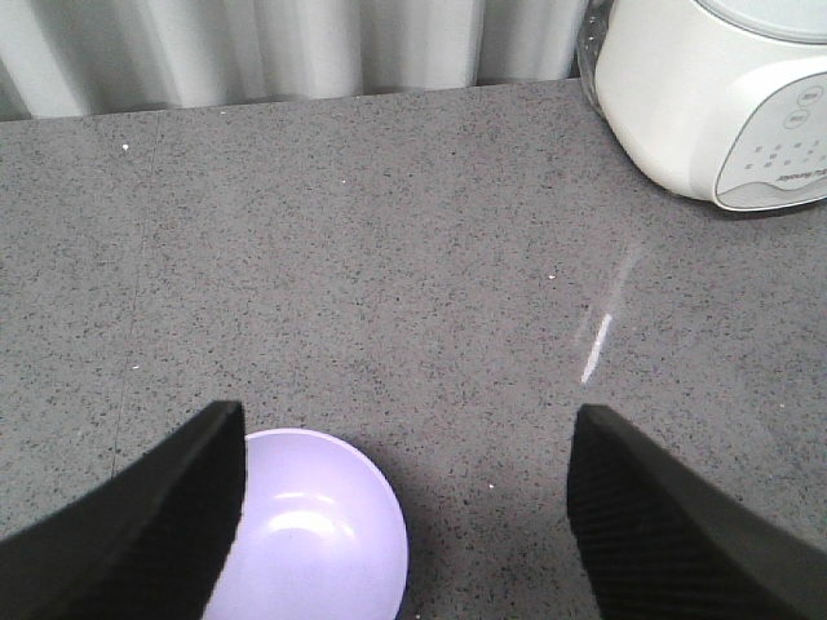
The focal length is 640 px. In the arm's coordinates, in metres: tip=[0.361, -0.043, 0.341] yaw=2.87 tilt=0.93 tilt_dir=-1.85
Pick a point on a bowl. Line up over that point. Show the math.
Bowl: at (310, 537)
Where the gripper would land: (397, 599)
Error right in the image ≈ -0.050 m
Error up in the image ≈ 0.037 m
Image right, in the arm's axes = (cos(yaw), sin(yaw)) = (cos(2.87), sin(2.87)) = (-0.963, 0.268)
Image up, in the arm's axes = (-sin(yaw), cos(yaw)) = (-0.268, -0.963)
Move = error right * image right + error up * image up = -0.050 * (-0.963, 0.268) + 0.037 * (-0.268, -0.963) = (0.038, -0.049) m
Goal = tip + move = (0.361, -0.043) + (0.038, -0.049) = (0.399, -0.092) m
Length of the move = sqrt(0.038^2 + (-0.049)^2) = 0.062 m
Already lined up (within 0.02 m)? 0.062 >= 0.02, so no
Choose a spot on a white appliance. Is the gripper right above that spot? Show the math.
White appliance: at (724, 89)
Where the gripper would land: (397, 599)
Error right in the image ≈ 0.217 m
Error up in the image ≈ 0.315 m
Image right, in the arm's axes = (cos(yaw), sin(yaw)) = (cos(2.87), sin(2.87)) = (-0.963, 0.268)
Image up, in the arm's axes = (-sin(yaw), cos(yaw)) = (-0.268, -0.963)
Move = error right * image right + error up * image up = 0.217 * (-0.963, 0.268) + 0.315 * (-0.268, -0.963) = (-0.293, -0.245) m
Goal = tip + move = (0.361, -0.043) + (-0.293, -0.245) = (0.068, -0.288) m
Length of the move = sqrt((-0.293)^2 + (-0.245)^2) = 0.382 m
Lined up (within 0.02 m)? 0.382 >= 0.02, so no
